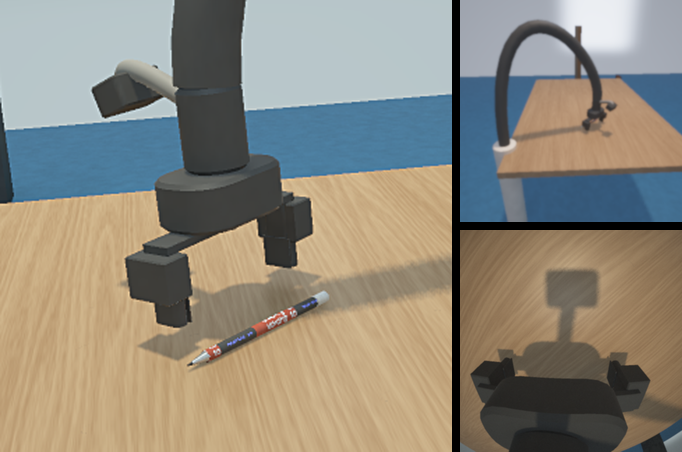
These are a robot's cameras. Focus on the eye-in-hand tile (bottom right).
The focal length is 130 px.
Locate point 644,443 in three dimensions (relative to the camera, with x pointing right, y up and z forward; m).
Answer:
(0.995, -1.399, 1.220)

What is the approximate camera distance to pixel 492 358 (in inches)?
5.90

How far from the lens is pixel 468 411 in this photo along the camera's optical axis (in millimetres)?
218

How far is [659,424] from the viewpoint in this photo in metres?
0.231

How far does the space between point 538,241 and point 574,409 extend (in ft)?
0.441

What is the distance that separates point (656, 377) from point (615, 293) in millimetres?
137

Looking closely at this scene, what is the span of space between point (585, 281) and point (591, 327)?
46mm

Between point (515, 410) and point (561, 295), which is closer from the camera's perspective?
point (515, 410)

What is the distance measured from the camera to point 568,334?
0.135 metres

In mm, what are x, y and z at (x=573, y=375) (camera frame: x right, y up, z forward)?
(3, -43, 158)

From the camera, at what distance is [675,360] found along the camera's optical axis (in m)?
0.150

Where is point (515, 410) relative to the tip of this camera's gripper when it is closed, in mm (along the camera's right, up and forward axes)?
(-13, -1, -88)

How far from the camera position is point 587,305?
123 millimetres

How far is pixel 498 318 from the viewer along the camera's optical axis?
12.8cm

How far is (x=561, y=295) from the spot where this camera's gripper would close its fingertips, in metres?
0.076

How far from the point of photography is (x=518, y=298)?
12.0 centimetres

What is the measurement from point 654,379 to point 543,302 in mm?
183

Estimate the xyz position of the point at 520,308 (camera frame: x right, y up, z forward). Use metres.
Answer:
(-0.050, 0.033, 0.124)

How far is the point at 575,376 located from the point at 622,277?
123 millimetres

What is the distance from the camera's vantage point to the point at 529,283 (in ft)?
0.374

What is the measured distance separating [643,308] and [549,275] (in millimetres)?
101
